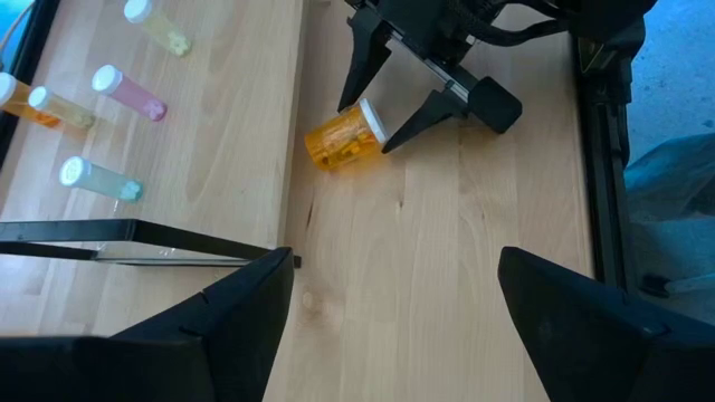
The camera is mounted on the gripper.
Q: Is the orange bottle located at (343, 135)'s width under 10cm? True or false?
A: True.
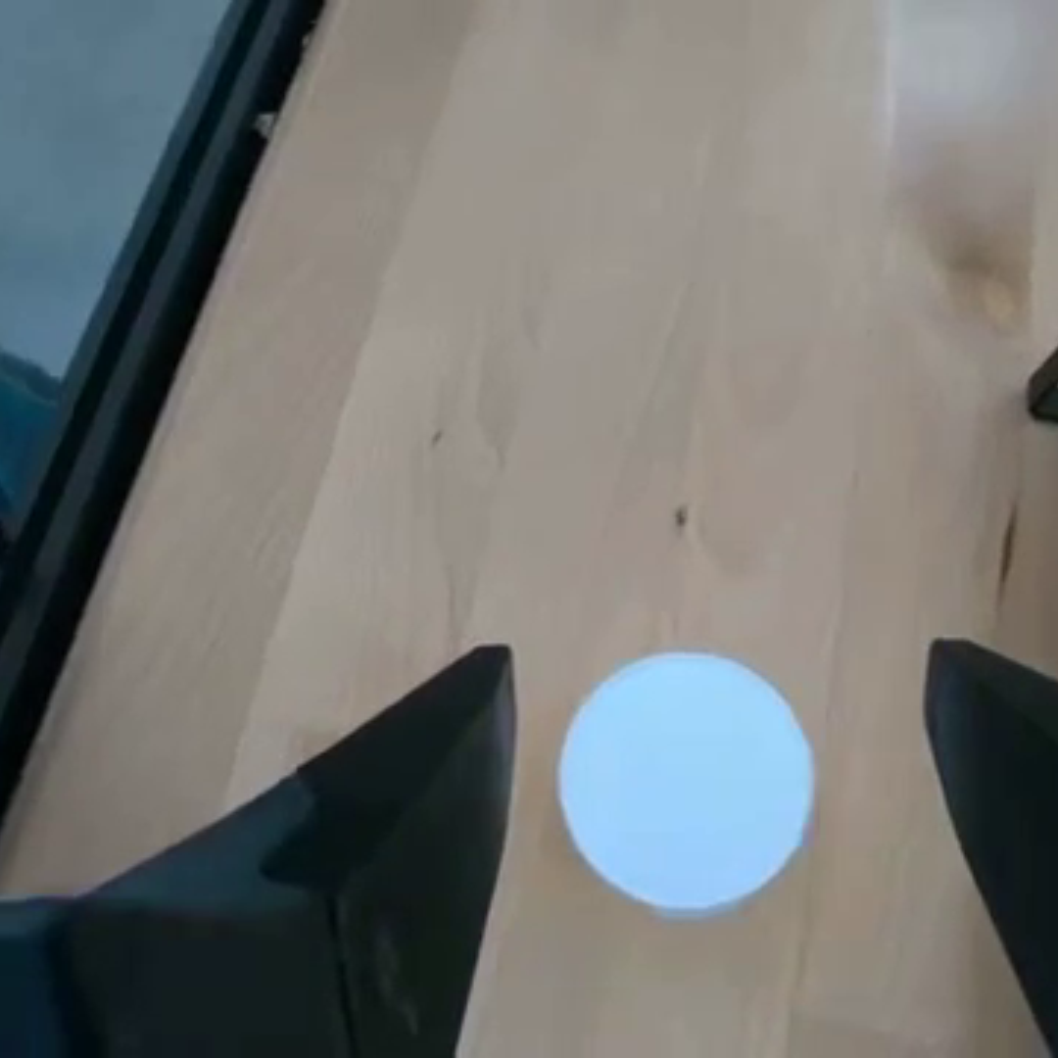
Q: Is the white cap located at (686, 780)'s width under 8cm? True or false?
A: True.
